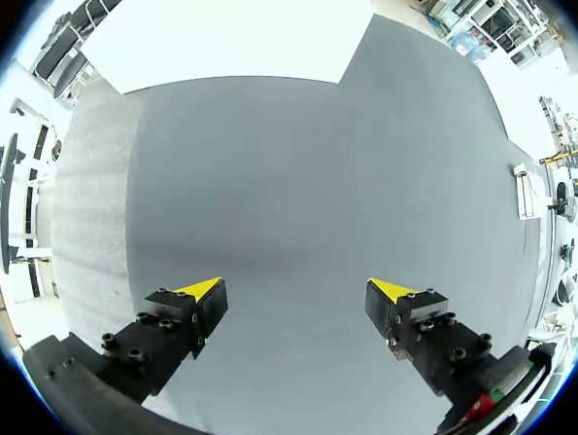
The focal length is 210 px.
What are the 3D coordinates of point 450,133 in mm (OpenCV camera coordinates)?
(308, -158, 279)

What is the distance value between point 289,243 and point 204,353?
19.8 cm

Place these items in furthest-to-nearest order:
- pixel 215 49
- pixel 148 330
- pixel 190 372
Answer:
pixel 190 372
pixel 215 49
pixel 148 330

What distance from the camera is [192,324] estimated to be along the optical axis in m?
0.072

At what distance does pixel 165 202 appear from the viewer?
231mm

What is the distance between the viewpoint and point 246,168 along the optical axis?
24.2 cm

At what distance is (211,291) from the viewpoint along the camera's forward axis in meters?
0.096

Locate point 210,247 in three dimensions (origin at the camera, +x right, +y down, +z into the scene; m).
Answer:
(-0.094, 0.036, 0.233)

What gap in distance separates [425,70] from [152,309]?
55.9 cm

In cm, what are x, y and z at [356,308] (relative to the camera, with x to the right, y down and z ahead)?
(8.7, 11.9, 24.2)

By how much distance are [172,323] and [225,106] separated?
0.883 feet

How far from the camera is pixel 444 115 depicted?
11.11 inches

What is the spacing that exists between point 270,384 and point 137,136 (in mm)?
415

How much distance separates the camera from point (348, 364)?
0.235 meters

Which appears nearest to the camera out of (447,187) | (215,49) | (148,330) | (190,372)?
(148,330)

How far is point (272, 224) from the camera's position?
24.1 centimetres

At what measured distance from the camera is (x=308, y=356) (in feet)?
0.762

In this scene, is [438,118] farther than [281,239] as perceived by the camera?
Yes

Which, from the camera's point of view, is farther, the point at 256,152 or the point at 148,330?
the point at 256,152

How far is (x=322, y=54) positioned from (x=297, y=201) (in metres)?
0.192

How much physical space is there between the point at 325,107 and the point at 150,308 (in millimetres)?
293

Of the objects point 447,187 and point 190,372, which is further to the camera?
point 447,187

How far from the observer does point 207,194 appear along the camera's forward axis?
0.236 meters
